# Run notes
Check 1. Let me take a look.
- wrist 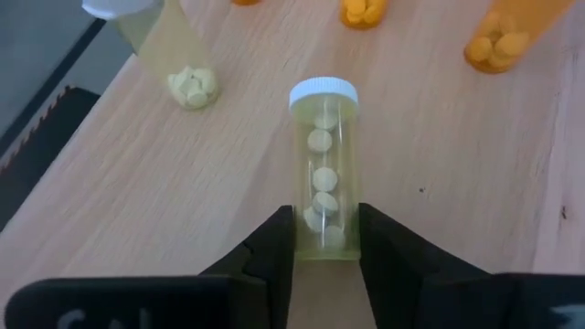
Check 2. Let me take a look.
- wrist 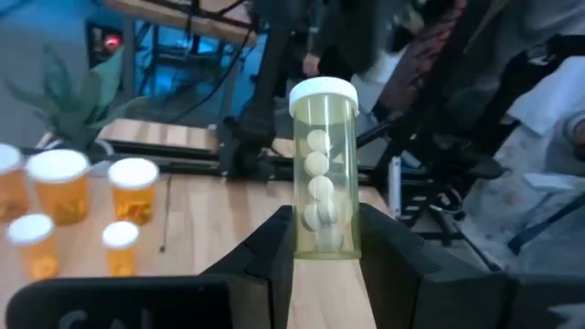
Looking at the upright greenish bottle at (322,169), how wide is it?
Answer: 2.2 cm
